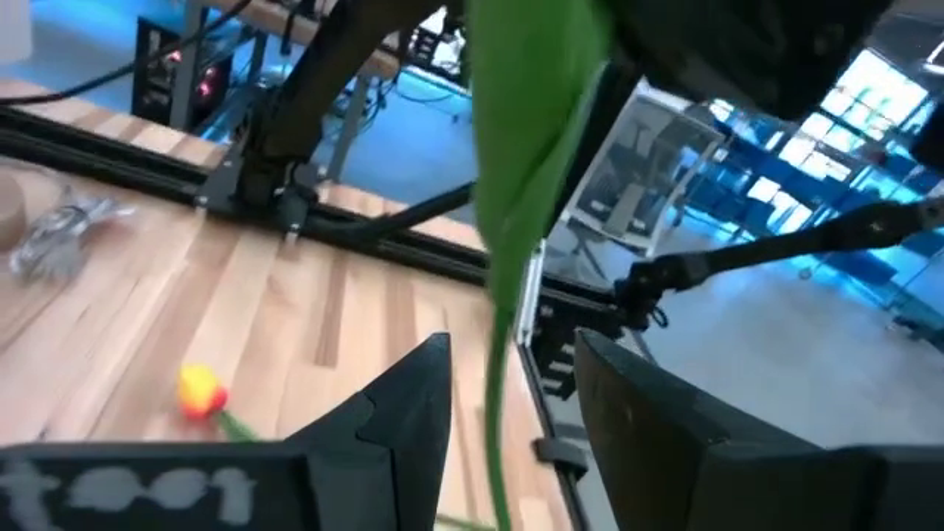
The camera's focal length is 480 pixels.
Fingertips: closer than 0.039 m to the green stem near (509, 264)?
Yes
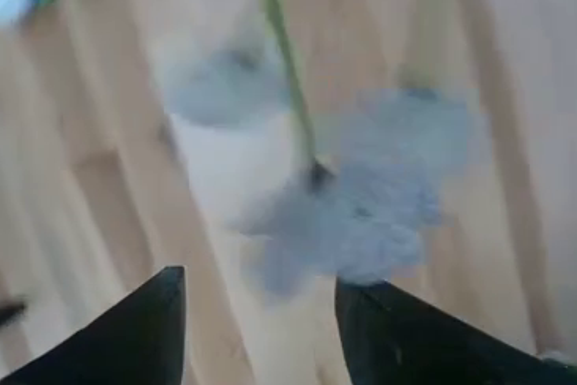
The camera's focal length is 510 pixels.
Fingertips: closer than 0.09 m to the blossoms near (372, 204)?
No
